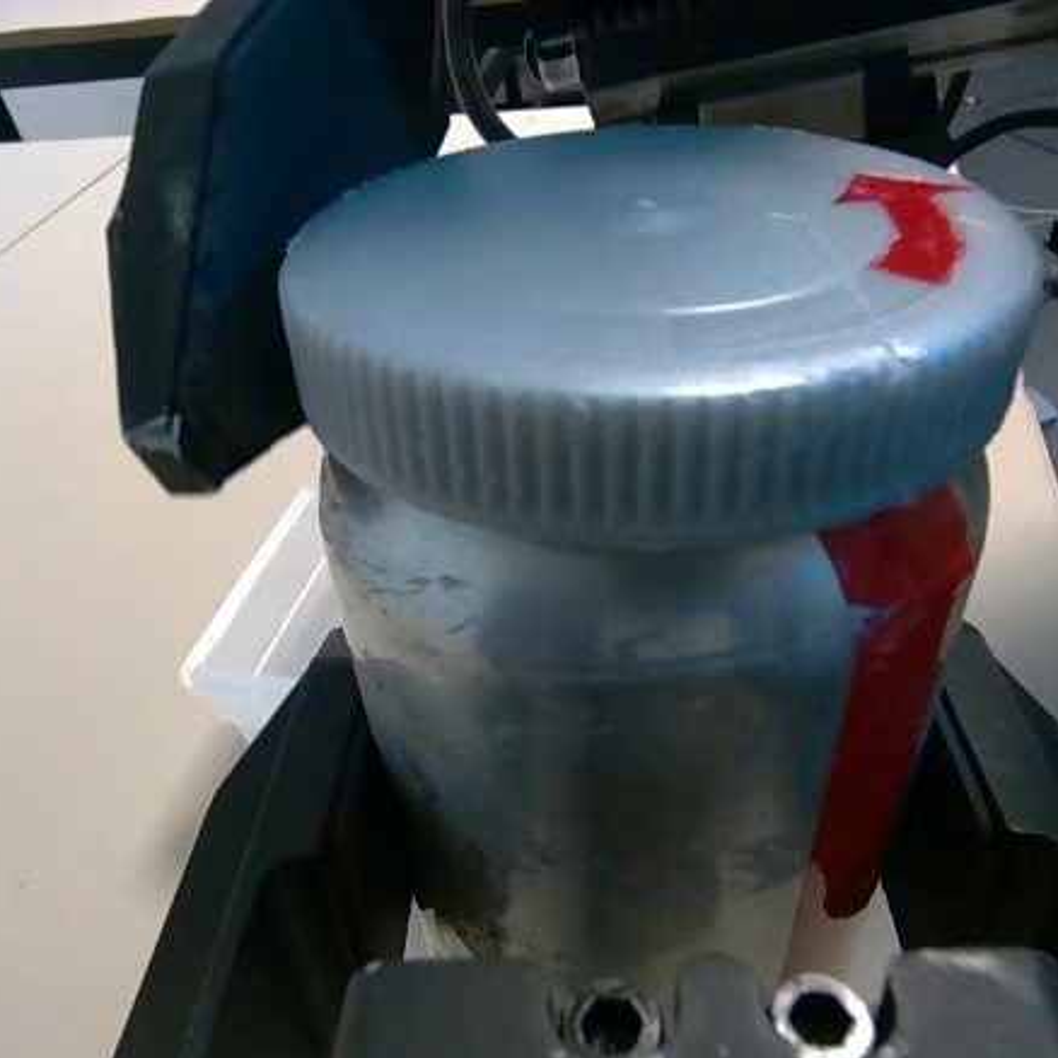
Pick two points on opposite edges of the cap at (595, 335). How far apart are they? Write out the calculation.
True span ≈ 5.4 cm
Endpoints: (288, 335), (1027, 335)
Apparent span = 1027 − 288 = 739 px
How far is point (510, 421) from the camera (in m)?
0.061
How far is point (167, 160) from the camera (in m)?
0.077
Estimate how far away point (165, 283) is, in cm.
7.6
